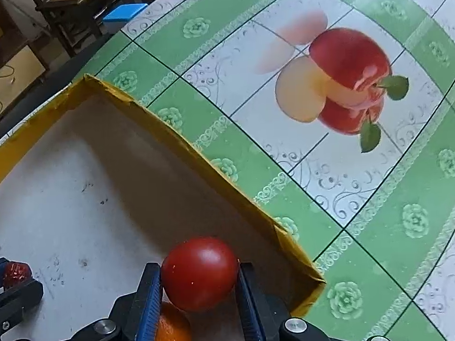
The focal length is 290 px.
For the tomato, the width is 3.2 centimeters.
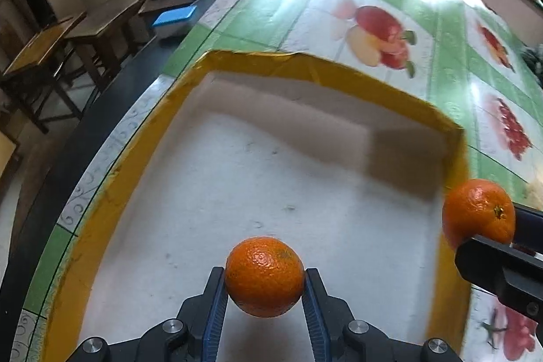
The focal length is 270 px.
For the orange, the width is 3.3 centimeters.
